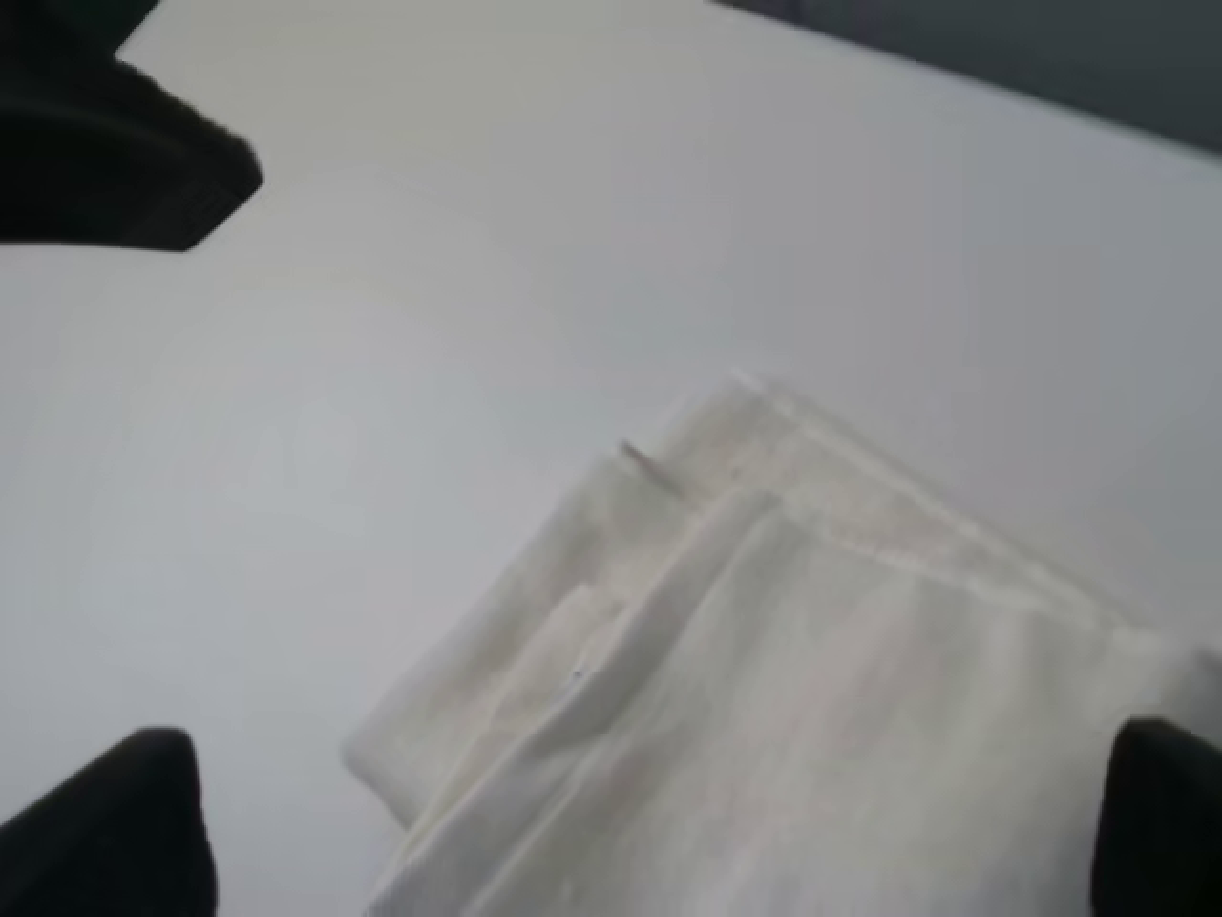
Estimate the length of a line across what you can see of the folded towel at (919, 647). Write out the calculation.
True span ≈ 22.8 cm
Endpoints: (436, 647), (1190, 647)
Span in the image = 1190 − 436 = 754 px
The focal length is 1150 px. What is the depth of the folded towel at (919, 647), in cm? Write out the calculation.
Depth = focal length × true span / span in the image = 1150 × 22.8 / 754 = 34.8 cm
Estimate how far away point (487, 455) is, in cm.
43.0
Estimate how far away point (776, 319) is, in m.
0.41
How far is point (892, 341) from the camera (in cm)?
39.3
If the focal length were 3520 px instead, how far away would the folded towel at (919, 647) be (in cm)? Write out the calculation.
Depth = focal length × true span / span in the image = 3520 × 22.8 / 754 = 106.4 cm
